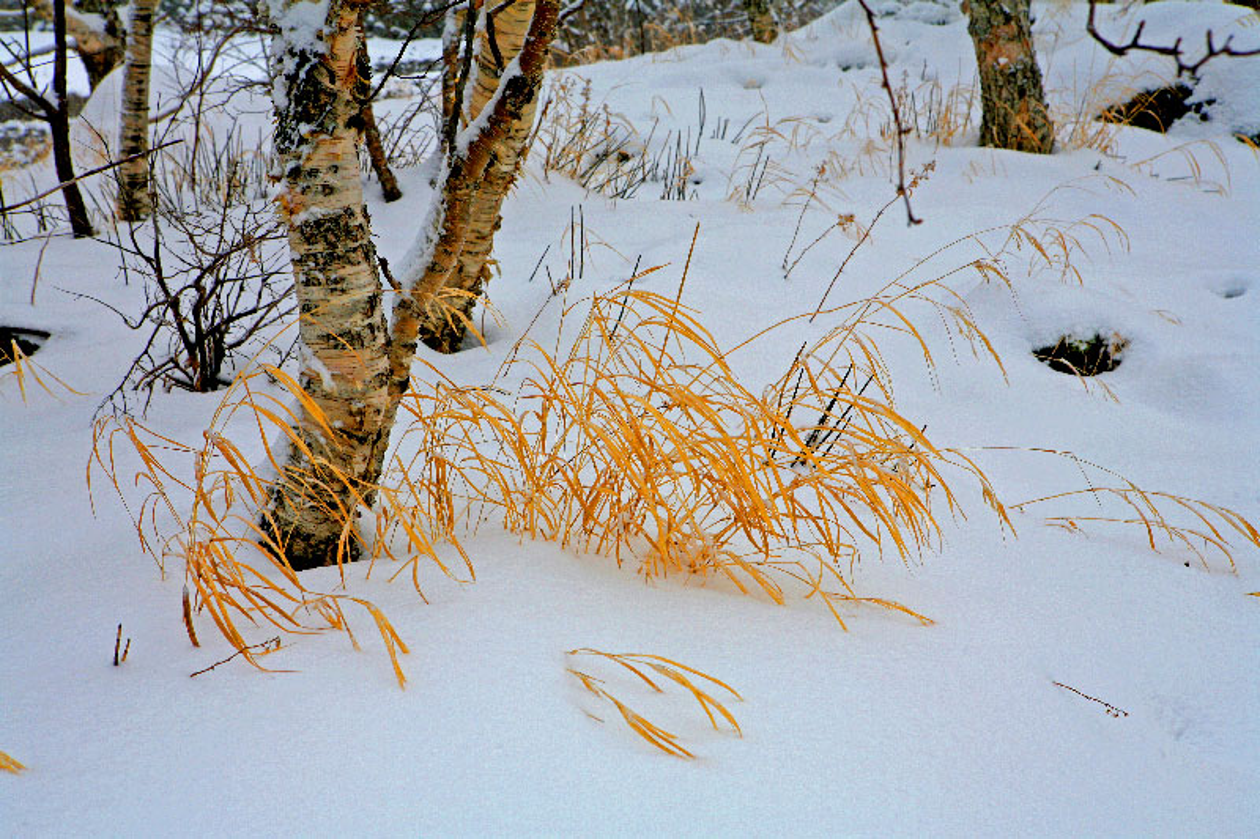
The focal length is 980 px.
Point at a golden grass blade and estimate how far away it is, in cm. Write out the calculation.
Location: (667, 672)
Edge pixels: (566, 654), (742, 732)
Size in the image = √((742 - 566)² + (732 - 654)²) = 193 px
Physical size ≈ 20.1 cm
Depth = focal length · physical size / size in the image = 980 · 20.1 / 193 = 102.1 cm
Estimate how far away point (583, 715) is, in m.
0.995
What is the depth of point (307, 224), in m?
1.166
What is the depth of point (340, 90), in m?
1.135
